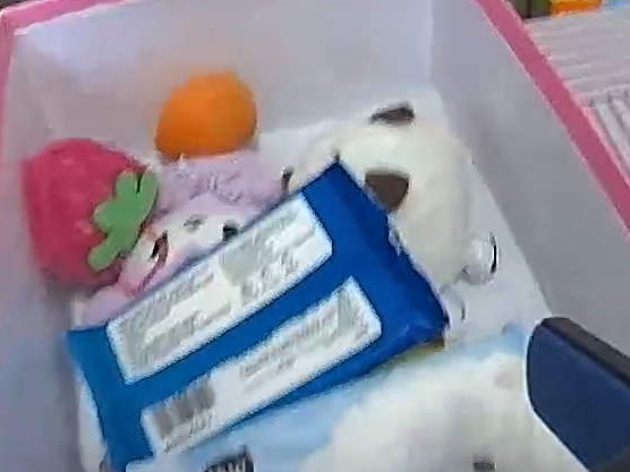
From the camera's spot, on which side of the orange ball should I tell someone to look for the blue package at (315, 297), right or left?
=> right
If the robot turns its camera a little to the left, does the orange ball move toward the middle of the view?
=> yes
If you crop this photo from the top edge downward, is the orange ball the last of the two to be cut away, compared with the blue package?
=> no
